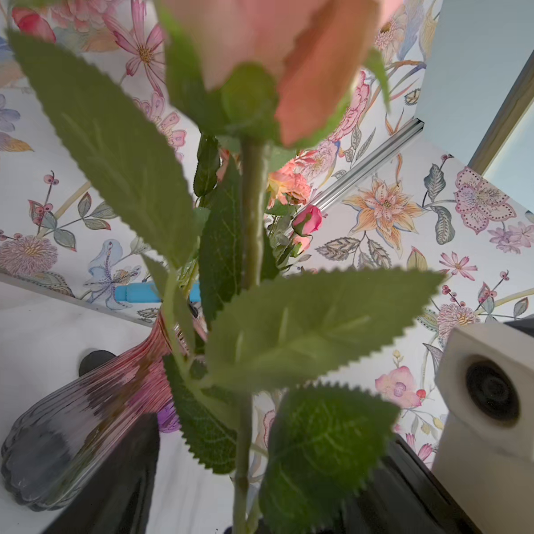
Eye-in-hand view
the large leaf near x=331, y=432 less than 2 centimeters from the end effector fingertips
Yes or no?
Answer: no
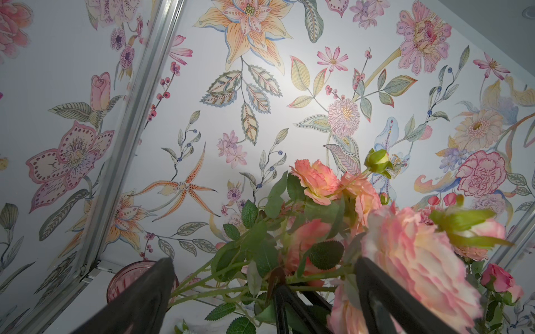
the pink rose near x=318, y=179 less than 7.3 centimeters from the end effector fingertips
Yes or no?
Answer: no
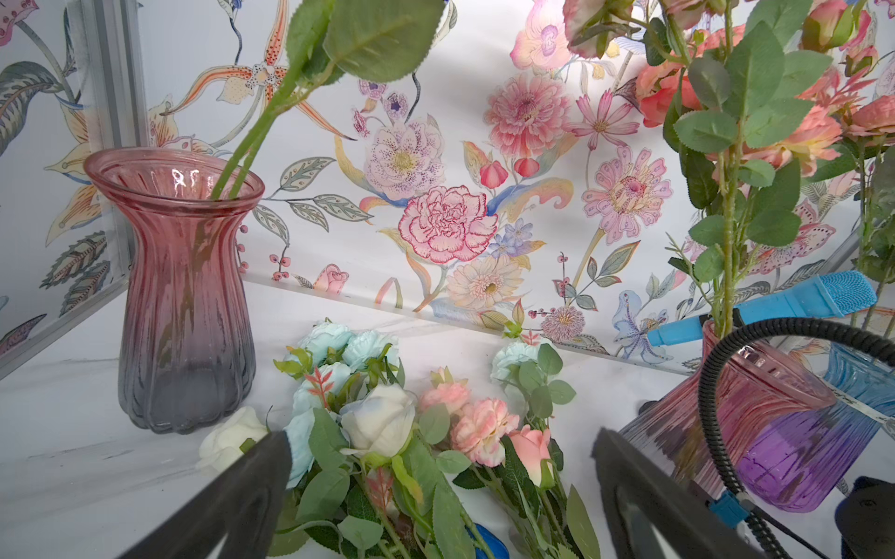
the pink rose near x=445, y=226 less than 100 centimeters from the end effector fingertips
Yes or no?
Answer: yes
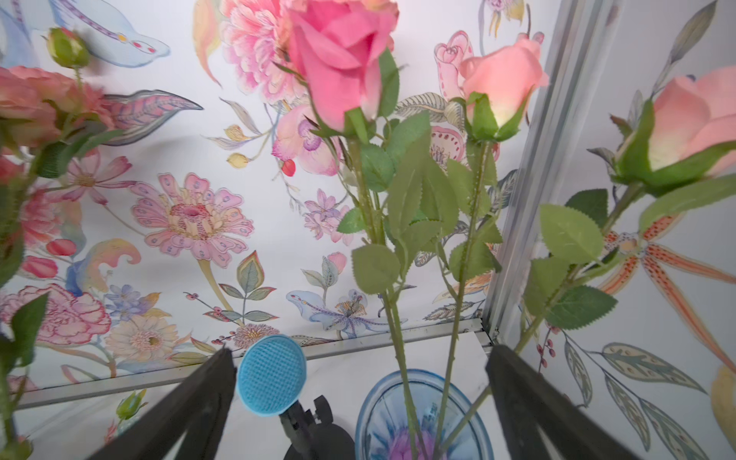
the stem near x=479, y=189 less than 10 centimeters from the end effector fingertips
Yes or no?
Answer: no
